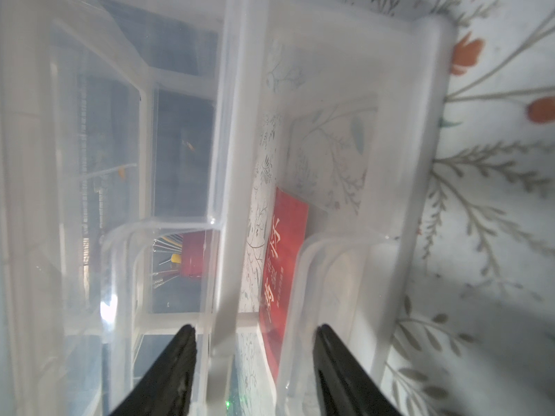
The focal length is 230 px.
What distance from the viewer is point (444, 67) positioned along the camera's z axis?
0.085m

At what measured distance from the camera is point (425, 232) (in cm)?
9.0

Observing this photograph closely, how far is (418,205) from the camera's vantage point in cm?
9.3

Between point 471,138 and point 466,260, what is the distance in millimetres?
35

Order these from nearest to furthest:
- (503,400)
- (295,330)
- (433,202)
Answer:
1. (503,400)
2. (433,202)
3. (295,330)

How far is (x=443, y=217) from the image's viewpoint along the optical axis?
0.084 m

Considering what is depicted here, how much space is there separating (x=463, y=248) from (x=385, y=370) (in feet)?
0.194

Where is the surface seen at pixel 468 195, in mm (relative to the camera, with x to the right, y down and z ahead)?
(58, -4, 77)

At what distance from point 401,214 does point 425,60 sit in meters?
0.053

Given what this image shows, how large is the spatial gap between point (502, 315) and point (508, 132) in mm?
46

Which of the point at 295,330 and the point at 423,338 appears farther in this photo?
the point at 295,330

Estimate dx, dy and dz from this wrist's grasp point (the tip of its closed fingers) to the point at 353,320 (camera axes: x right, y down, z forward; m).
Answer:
(0.045, 0.003, 0.025)

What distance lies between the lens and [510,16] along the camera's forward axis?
69 mm

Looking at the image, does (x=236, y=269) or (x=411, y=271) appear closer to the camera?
(x=236, y=269)

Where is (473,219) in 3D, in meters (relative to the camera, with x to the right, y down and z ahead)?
(0.058, 0.003, 0.075)

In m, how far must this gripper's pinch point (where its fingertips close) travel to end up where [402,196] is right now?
0.078

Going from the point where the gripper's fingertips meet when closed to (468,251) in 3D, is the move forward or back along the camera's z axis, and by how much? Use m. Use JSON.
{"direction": "back", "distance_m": 0.019}

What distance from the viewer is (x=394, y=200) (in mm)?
101

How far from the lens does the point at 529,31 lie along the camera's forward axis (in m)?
0.066

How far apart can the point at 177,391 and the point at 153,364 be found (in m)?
0.014

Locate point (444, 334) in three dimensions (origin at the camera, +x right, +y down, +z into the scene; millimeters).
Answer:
(54, 38, 81)

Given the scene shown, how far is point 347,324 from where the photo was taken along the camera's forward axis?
124mm

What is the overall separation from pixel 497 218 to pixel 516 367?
35 millimetres

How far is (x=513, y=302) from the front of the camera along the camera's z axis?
66 millimetres

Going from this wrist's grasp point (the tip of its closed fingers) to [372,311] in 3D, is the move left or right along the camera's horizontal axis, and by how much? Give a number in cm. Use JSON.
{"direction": "right", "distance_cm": 5.0}

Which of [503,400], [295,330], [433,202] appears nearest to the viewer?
[503,400]
